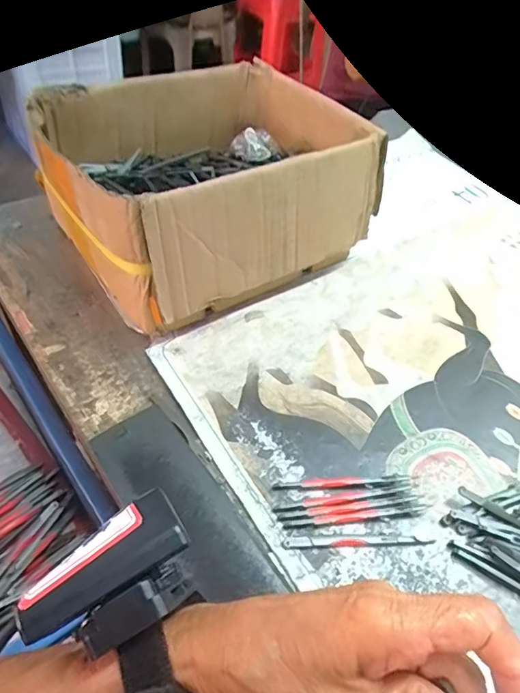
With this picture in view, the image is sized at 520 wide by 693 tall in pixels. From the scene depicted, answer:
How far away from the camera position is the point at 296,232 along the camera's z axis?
445 millimetres

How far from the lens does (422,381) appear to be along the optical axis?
439 mm

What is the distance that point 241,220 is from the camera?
39.9 centimetres

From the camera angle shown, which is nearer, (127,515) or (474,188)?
(127,515)

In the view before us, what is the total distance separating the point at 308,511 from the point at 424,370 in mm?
185

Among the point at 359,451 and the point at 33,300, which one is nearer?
the point at 359,451

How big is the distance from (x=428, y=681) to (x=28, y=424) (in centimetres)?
43.4

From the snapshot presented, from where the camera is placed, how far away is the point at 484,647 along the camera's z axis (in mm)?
170

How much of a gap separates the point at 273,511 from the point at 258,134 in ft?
1.221

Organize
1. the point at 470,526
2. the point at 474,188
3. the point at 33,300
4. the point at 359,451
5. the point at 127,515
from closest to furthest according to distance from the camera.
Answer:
the point at 127,515 < the point at 470,526 < the point at 359,451 < the point at 33,300 < the point at 474,188

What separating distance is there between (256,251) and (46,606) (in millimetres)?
315

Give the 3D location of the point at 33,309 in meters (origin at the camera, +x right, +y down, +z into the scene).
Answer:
(-0.210, -0.035, 0.448)

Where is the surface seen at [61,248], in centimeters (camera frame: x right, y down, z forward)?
(-20.8, -10.2, 50.3)

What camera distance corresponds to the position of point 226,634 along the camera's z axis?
0.621ft

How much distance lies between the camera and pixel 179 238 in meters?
0.366

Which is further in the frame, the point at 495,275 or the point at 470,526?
the point at 495,275

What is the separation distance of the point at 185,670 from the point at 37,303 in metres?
0.358

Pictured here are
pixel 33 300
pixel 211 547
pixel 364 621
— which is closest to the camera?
pixel 364 621

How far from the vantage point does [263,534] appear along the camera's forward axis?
333 mm

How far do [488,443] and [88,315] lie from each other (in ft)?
1.216

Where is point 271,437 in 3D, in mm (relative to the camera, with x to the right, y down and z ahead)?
(10, 73, 385)

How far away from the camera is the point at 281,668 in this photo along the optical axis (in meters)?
0.177

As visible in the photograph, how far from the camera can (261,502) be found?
1.139 feet
